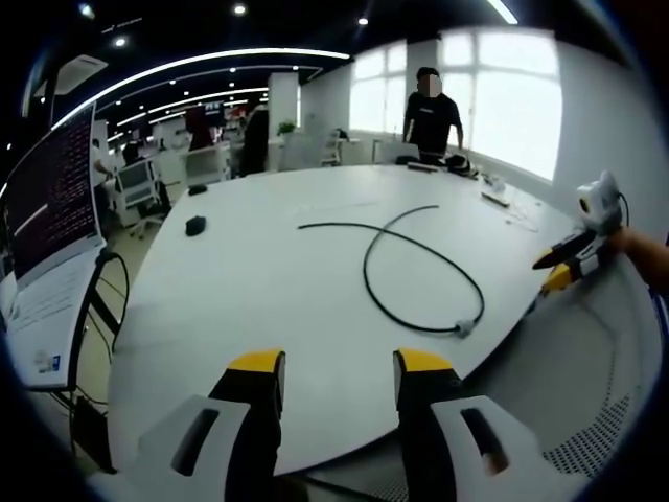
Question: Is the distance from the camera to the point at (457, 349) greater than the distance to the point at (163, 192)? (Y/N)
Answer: N.

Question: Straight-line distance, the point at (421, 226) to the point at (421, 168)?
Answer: 93.0 cm.

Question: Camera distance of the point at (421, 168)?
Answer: 131.9 cm.

